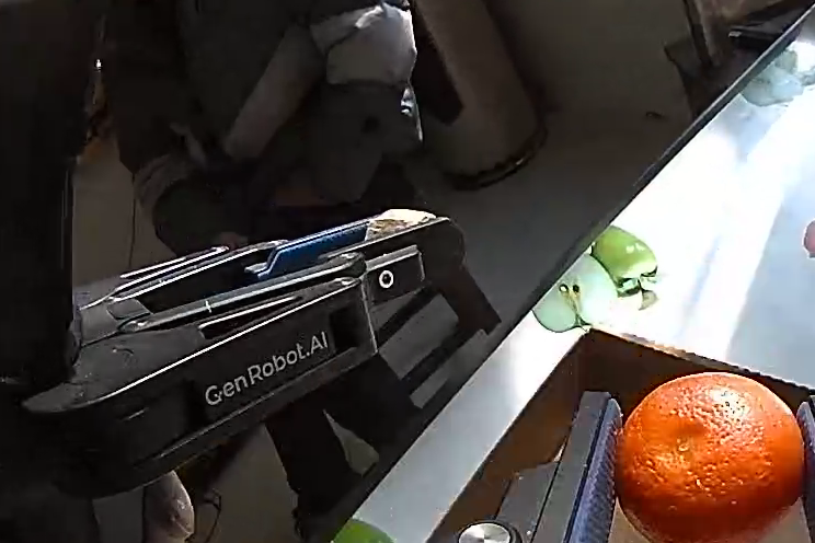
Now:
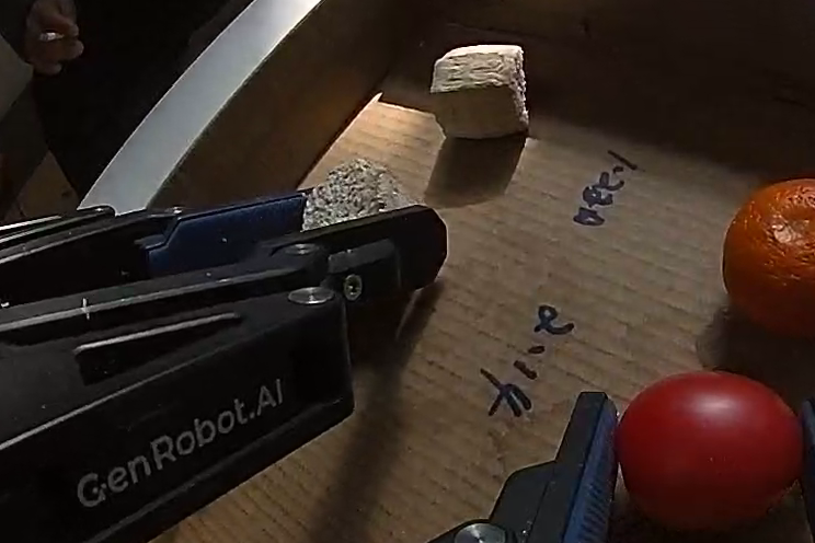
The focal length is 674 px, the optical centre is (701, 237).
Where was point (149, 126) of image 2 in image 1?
[433, 432]
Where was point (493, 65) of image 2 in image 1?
hidden
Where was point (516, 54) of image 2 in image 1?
hidden
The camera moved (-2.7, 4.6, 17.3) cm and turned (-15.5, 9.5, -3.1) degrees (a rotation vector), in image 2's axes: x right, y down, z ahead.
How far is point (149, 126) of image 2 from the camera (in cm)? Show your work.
Match in image 1: (433, 432)
Lens distortion: too large to triangulate
Estimated depth ≈ 17.4 cm
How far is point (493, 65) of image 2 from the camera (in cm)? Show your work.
Match in image 1: hidden, so can't triangulate
Estimated depth ≈ 16.3 cm
